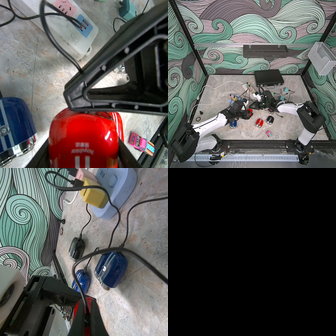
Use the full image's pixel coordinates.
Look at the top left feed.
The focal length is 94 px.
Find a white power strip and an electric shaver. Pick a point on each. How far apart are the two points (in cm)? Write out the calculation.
White power strip: at (74, 43), depth ≈ 16.7 cm
Electric shaver: at (83, 138), depth ≈ 6.9 cm
Gap in the image plane ≈ 10.6 cm
Depth gap = 16.7 − 6.9 = 9.8 cm
Distance = √(gap in the image plane² + depth gap²) = √(10.6² + 9.8²) = 14.4 cm
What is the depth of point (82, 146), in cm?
6.8
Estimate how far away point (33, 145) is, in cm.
12.0
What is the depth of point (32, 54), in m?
0.158
